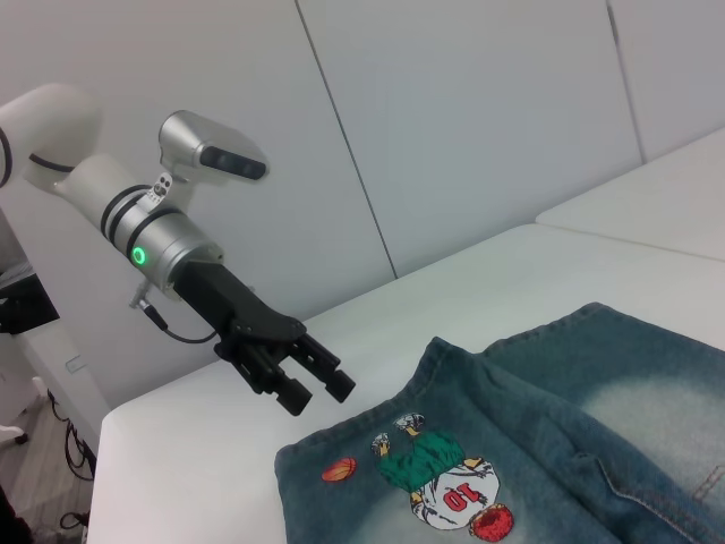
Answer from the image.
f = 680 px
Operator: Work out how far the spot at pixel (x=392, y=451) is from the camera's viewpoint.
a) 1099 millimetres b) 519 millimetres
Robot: b)
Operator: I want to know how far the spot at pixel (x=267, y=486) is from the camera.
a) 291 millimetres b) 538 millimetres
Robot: b)
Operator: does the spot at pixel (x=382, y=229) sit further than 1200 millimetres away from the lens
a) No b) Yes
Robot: a)
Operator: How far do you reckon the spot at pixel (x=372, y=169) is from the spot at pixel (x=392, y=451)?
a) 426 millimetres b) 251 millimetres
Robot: a)
